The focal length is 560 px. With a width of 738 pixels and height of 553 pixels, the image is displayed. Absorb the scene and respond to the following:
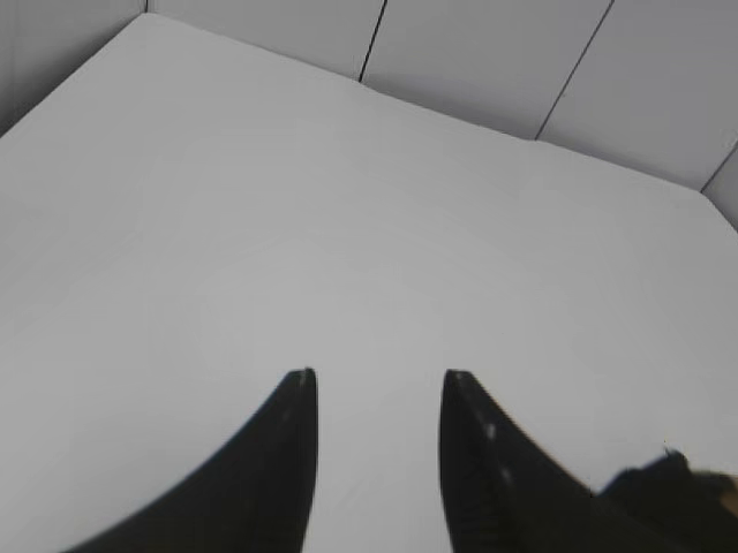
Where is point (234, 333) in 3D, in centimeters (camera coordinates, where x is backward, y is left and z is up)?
(-38.1, 9.3, -4.9)

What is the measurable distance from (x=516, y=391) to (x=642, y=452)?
0.095 metres

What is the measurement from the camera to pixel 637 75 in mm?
706

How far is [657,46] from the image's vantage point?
0.685m

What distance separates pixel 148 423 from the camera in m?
0.317

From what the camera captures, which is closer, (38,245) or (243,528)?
(243,528)

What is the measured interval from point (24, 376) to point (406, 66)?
53.9cm

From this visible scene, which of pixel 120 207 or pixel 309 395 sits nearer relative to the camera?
pixel 309 395

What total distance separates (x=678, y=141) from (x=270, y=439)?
81.5cm

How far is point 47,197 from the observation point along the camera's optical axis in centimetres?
41.8

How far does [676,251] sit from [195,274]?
1.720ft

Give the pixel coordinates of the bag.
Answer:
(679, 490)

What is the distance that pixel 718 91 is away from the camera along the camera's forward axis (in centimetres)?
71.9

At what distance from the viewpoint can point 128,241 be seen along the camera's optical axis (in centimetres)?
41.4

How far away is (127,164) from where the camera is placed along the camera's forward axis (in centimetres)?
46.9

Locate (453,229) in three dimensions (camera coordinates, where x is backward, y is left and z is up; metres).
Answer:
(-0.546, -0.079, 0.030)

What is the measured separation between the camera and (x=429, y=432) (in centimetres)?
36.1

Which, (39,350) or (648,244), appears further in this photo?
(648,244)
